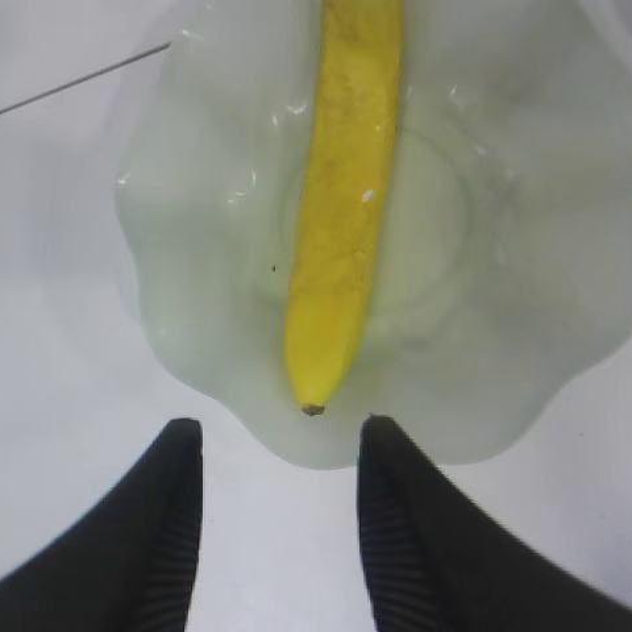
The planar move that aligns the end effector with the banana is 3 cm to the right and 1 cm up.
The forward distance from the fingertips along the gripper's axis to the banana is 18 cm.
